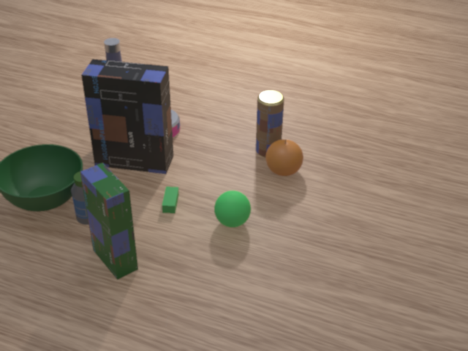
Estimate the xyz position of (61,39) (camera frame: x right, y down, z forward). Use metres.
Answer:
(-0.454, -0.360, 1.827)

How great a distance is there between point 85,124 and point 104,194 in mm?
495

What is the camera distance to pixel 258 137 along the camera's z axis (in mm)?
1403

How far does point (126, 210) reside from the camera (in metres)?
1.085

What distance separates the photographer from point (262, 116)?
136.3 centimetres

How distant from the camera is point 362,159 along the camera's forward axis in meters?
1.425

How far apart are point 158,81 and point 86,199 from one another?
0.866 ft

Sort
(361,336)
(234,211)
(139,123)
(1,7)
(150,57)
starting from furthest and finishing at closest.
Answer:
1. (1,7)
2. (150,57)
3. (139,123)
4. (234,211)
5. (361,336)

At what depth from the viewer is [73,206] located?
130.2 centimetres

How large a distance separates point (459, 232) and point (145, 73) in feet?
2.103

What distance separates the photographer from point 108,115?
4.313ft

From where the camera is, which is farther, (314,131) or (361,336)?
(314,131)

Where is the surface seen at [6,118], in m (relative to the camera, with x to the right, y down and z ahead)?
(-0.504, -0.127, 1.533)

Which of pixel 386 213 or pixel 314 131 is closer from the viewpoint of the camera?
pixel 386 213

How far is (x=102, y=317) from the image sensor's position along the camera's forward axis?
43.04 inches

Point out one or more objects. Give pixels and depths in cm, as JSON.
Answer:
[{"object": "bowl", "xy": [39, 176], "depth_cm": 135.0}, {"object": "block", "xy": [170, 199], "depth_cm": 129.0}]

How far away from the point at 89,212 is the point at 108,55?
1.146 ft

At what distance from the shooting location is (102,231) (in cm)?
112.4
